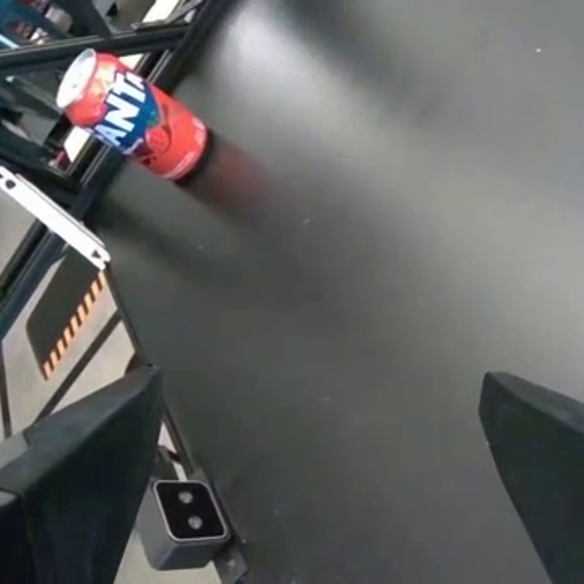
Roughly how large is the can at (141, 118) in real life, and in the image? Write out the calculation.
True size: about 13.2 cm
Edges: (66, 73), (201, 155)
Apparent size = sqrt((201 - 66)^2 + (155 - 73)^2) = 158 px
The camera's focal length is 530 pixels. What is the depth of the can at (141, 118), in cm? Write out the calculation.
Distance from the camera = focal length * true size / apparent size = 530 * 13.2 / 158 = 44.3 cm
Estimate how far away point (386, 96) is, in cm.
36.5
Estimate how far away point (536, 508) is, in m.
0.088
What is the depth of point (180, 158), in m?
0.487
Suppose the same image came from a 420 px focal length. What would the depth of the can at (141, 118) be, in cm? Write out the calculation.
Distance from the camera = focal length * true size / apparent size = 420 * 13.2 / 158 = 35.1 cm
